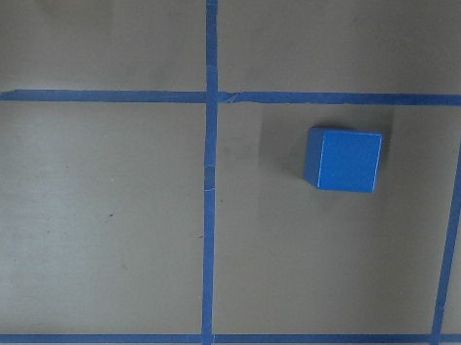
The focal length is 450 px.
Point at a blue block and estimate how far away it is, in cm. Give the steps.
Location: (342, 160)
Endpoints: (306, 156), (378, 164)
Size in the image = sqrt((378 - 306)**2 + (164 - 156)**2) = 72 px
Real size ~ 6.2 cm
Distance from the camera = focal length * real size / size in the image = 450 * 6.2 / 72 = 38.8 cm
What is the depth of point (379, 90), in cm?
41.2
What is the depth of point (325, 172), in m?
0.38
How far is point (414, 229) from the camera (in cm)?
44.5
